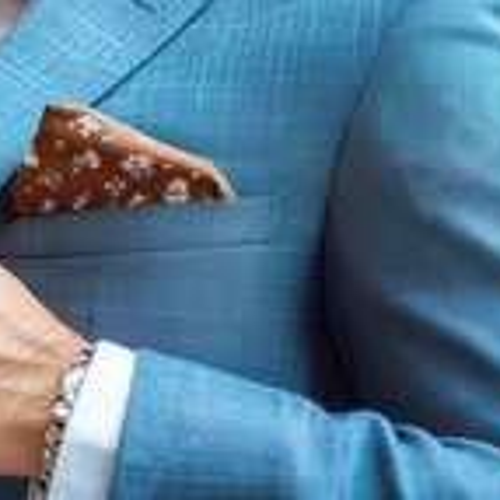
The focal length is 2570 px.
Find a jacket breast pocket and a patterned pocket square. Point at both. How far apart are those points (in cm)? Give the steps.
Jacket breast pocket: pixel (145, 229), depth ≈ 103.9 cm
Patterned pocket square: pixel (106, 166), depth ≈ 103.9 cm
Offset in the image plane ≈ 3.0 cm
Depth offset = 103.9 - 103.9 = 0.0 cm
Total distance = √(offset in the image plane² + depth offset²) = √(3.0² + 0.0²) = 3.0 cm
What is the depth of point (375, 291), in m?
1.011
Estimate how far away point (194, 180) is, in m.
1.032
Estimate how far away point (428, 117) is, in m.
1.013
